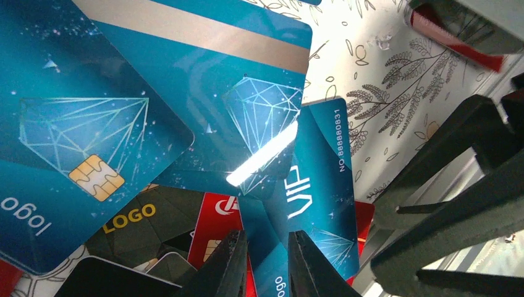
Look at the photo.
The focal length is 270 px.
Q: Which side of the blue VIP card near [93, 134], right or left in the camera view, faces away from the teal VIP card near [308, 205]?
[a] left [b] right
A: a
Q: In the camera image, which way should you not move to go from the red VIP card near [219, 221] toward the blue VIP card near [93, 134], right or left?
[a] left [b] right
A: b
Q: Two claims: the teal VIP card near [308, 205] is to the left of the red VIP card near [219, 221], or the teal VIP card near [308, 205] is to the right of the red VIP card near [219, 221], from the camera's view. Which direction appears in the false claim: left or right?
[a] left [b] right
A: a
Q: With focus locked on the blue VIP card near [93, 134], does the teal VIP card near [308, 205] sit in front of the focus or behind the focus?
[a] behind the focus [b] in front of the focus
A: a
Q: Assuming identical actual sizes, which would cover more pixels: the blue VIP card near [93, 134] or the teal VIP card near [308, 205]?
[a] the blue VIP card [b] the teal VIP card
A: a
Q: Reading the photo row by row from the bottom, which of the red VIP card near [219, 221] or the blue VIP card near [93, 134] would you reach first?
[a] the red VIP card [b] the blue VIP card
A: a
